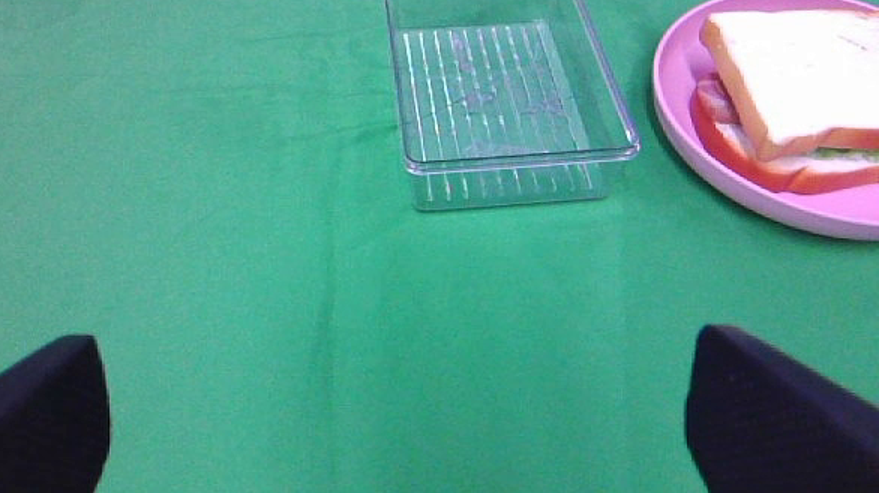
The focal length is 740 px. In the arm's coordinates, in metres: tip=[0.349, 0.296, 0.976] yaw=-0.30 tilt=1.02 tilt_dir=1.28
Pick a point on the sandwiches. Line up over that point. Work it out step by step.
Sandwiches: at (798, 84)
Going straight down, the gripper lands: below the picture
Gap right in the picture: about 0.247 m
Gap up in the picture: about 0.280 m
Picture right, in the arm's axes = (cos(yaw), sin(yaw)) = (cos(-0.30), sin(-0.30)) = (0.955, -0.296)
Picture up, in the arm's axes = (-sin(yaw), cos(yaw)) = (0.296, 0.955)
Move = gap right * picture right + gap up * picture up = 0.247 * (0.955, -0.296) + 0.280 * (0.296, 0.955) = (0.319, 0.194) m
New position = tip + move = (0.349, 0.296) + (0.319, 0.194) = (0.668, 0.490) m
Distance to move = sqrt(0.319^2 + 0.194^2) = 0.373 m
Lined up before moving (within 0.02 m)? 0.373 >= 0.02, so no
